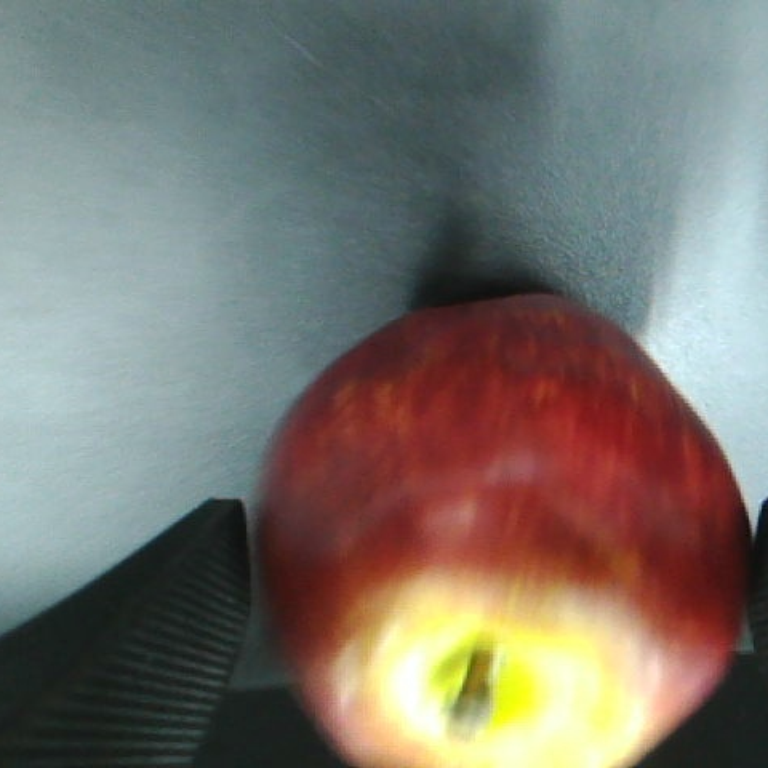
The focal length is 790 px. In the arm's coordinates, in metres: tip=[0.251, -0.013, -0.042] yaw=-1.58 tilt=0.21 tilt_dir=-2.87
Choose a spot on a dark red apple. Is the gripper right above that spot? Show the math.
Dark red apple: at (503, 530)
Where the gripper would land: (500, 560)
Offset right in the picture ≈ -0.001 m
Offset up in the picture ≈ 0.021 m
Picture right, in the arm's axes = (cos(yaw), sin(yaw)) = (cos(-1.58), sin(-1.58)) = (-0.009, -1.000)
Picture up, in the arm's axes = (-sin(yaw), cos(yaw)) = (1.000, -0.009)
Move = offset right × picture right + offset up × picture up = -0.001 × (-0.009, -1.000) + 0.021 × (1.000, -0.009) = (0.021, 0.001) m
Target = tip + move = (0.251, -0.013) + (0.021, 0.001) = (0.272, -0.012) m
Length of the move = √(0.021² + 0.001²) = 0.021 m
Lined up (within 0.02 m)? 0.021 ≥ 0.02, so no
